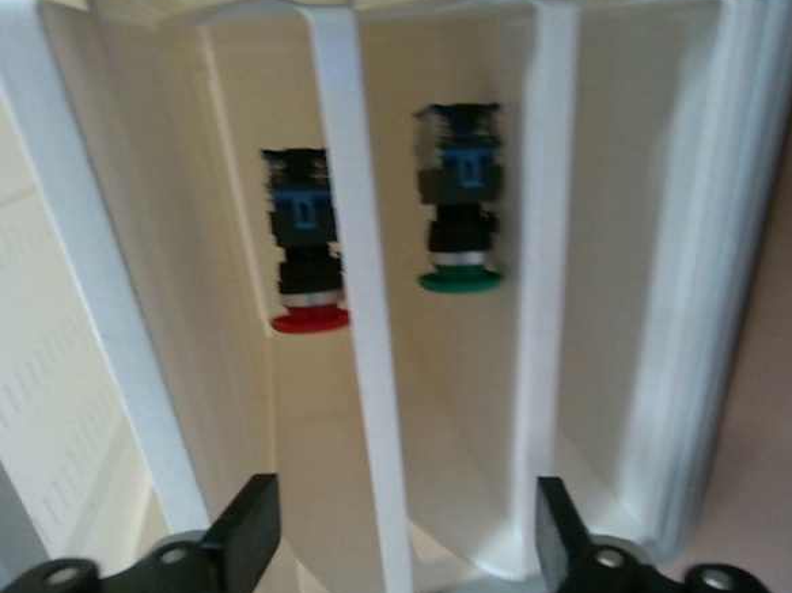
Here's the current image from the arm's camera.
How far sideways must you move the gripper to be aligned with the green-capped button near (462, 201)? right: 0.8 in
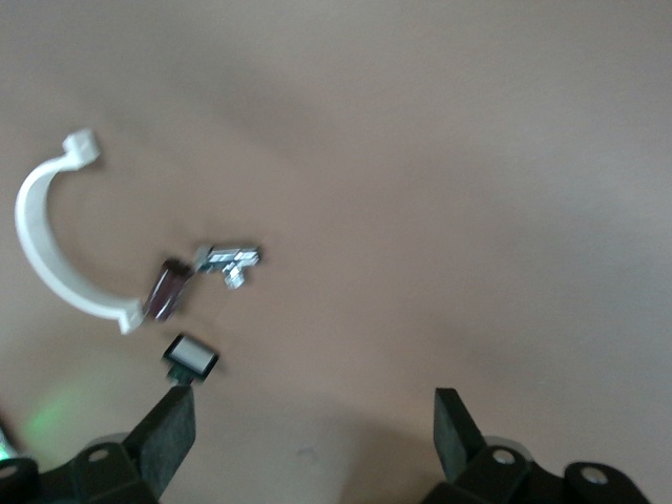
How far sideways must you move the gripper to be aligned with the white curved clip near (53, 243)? left: 11.3 in
